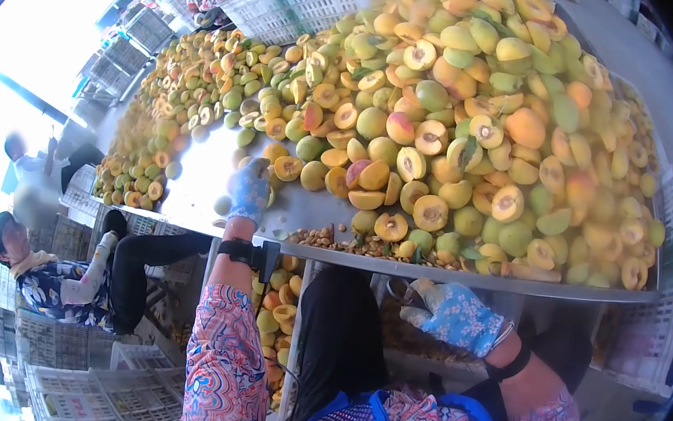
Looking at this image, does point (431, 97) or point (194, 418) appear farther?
point (431, 97)

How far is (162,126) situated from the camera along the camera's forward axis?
0.81m

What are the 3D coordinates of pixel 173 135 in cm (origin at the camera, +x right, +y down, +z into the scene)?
(-62.1, -29.7, 81.5)

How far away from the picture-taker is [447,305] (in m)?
0.28

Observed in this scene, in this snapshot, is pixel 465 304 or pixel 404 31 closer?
pixel 465 304

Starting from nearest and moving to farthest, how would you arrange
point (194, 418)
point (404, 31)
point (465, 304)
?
point (194, 418)
point (465, 304)
point (404, 31)

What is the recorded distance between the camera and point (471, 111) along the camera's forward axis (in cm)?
36.7

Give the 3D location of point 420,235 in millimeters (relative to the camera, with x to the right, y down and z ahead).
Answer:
(138, 41, 408)

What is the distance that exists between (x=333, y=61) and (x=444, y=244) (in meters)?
0.50

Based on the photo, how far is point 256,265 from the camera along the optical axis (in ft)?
1.30

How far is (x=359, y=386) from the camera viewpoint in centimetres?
37.8

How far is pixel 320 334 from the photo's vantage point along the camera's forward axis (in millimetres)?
410

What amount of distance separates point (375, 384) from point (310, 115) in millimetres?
549

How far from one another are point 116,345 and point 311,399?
1079 millimetres

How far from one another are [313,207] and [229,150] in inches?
14.17

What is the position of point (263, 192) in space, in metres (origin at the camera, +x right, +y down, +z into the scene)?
(-0.125, -0.031, 0.430)

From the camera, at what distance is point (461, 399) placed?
0.22 metres

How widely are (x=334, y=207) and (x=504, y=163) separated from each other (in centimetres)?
32.8

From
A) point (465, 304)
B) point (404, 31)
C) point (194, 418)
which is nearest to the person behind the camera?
point (194, 418)

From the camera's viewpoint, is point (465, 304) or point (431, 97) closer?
point (465, 304)

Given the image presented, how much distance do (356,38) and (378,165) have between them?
0.30m

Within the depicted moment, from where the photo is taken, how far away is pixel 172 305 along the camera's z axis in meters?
1.09

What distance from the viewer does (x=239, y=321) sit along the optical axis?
313 mm
